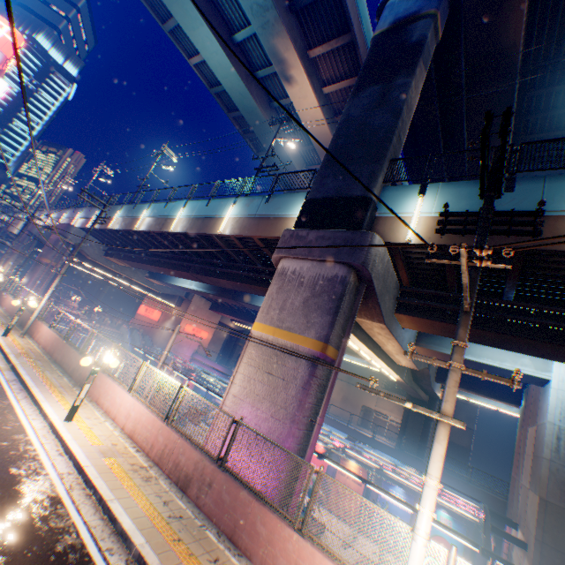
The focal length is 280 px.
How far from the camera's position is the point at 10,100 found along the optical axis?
77.1 metres

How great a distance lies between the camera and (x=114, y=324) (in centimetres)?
4131

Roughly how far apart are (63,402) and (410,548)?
1123 cm

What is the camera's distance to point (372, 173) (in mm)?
11102

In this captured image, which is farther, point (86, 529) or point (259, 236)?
point (259, 236)

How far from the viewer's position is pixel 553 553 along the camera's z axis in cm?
1080

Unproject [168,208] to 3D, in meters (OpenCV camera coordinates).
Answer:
(-8.35, -5.38, 20.62)

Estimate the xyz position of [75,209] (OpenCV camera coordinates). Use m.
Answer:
(-24.46, -8.60, 33.38)

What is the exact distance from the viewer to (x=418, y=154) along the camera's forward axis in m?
23.5

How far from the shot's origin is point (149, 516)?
609 centimetres

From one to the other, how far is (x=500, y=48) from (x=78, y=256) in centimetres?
3938

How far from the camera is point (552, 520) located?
11.2 meters

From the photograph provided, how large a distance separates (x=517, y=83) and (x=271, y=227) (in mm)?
19176

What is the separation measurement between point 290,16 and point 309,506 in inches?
977

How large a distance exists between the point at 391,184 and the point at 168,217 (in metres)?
22.1

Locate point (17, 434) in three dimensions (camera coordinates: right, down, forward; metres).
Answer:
(-7.00, 4.02, 7.45)

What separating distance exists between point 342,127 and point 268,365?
11241 mm

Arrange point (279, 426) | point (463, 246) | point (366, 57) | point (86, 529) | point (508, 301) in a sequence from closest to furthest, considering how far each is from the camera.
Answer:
1. point (463, 246)
2. point (86, 529)
3. point (279, 426)
4. point (508, 301)
5. point (366, 57)

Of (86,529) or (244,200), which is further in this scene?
(244,200)

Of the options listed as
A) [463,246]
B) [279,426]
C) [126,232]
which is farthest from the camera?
[126,232]

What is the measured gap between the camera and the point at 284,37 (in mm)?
18312

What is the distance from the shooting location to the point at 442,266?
10.8 meters

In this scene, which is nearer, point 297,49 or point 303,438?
point 303,438
